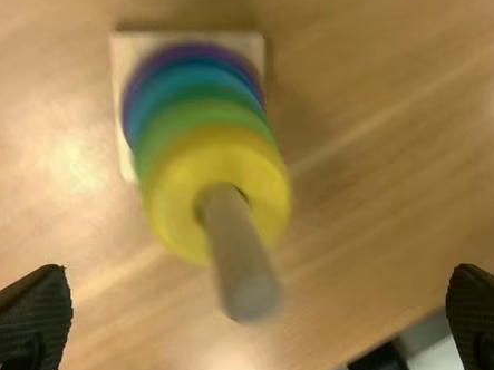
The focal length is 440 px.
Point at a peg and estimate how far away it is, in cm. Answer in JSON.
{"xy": [239, 262], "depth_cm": 10.2}
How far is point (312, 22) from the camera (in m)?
0.269
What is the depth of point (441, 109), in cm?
31.0
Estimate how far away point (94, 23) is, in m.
0.242
